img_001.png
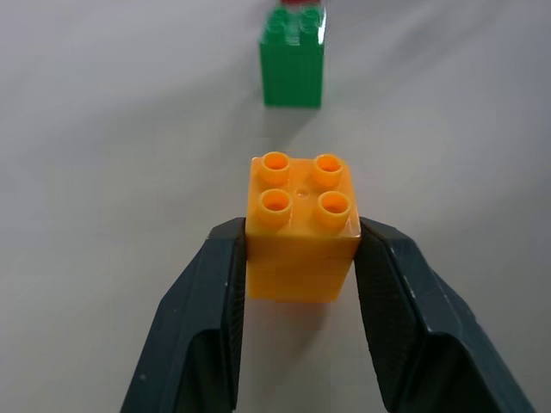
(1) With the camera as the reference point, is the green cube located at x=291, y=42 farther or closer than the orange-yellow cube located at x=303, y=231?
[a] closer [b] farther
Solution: b
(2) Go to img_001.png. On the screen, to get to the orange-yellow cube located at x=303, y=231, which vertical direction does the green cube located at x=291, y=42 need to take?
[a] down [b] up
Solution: a
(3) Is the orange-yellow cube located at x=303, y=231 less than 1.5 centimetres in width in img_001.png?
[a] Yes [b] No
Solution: b
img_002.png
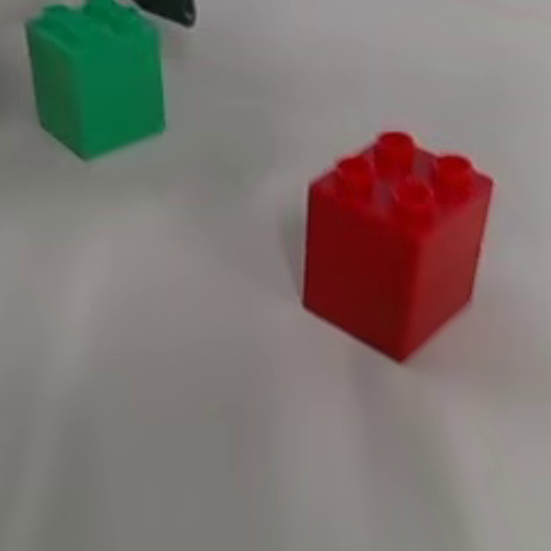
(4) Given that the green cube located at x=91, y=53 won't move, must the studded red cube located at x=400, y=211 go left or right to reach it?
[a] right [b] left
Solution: b
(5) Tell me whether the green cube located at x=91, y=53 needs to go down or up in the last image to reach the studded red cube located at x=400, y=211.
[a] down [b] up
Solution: a
